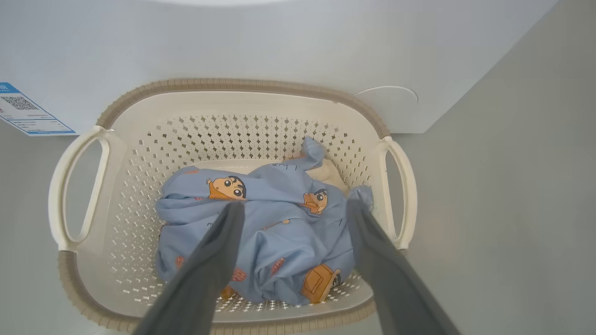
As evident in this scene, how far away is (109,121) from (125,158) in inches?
1.70

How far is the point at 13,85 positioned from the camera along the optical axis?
0.807 feet

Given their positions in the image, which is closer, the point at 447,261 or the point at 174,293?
the point at 174,293

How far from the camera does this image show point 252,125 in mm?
305

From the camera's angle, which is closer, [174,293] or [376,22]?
[174,293]

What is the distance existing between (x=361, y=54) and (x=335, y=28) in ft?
0.13

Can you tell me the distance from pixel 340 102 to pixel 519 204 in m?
0.33

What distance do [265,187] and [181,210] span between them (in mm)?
94

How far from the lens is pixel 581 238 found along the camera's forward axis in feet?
1.19

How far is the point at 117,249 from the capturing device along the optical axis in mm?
248

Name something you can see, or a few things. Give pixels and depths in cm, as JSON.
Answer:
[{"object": "blue label", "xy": [13, 108], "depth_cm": 28.3}, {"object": "clothes", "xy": [287, 224], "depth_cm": 24.9}]

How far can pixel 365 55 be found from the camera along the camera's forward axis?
9.32 inches

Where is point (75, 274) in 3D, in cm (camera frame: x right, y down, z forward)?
(-17.2, 8.4, 19.9)

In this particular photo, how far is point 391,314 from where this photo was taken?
6.6 centimetres

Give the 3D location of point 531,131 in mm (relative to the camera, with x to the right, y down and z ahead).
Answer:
(407, -64, 432)

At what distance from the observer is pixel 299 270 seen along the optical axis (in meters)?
0.24

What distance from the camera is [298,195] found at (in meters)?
0.28

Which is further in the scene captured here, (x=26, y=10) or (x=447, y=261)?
(x=447, y=261)
